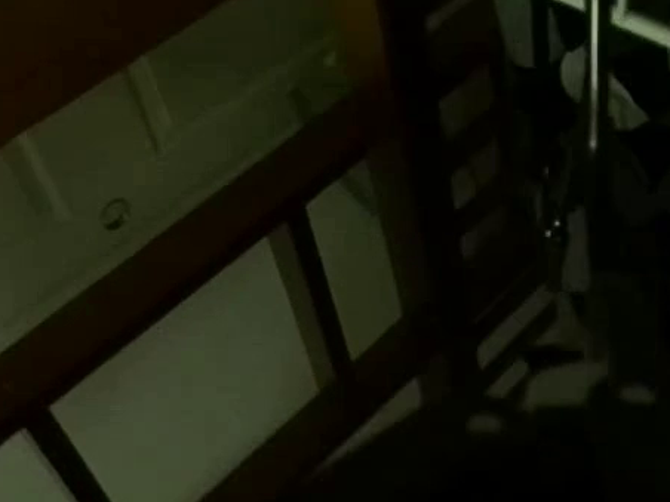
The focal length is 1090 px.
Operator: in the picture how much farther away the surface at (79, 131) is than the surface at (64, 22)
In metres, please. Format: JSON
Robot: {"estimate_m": 0.987}
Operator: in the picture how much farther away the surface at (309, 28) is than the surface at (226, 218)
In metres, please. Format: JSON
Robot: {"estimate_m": 0.852}
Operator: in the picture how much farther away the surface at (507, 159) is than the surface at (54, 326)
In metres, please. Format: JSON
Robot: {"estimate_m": 0.185}
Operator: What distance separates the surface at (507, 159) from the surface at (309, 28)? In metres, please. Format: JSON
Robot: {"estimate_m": 0.809}
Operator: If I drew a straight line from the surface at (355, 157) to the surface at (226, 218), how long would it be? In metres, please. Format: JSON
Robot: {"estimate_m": 0.141}
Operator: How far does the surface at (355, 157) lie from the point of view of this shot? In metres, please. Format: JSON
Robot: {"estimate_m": 1.034}
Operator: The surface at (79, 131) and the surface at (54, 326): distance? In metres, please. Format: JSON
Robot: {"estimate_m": 0.805}
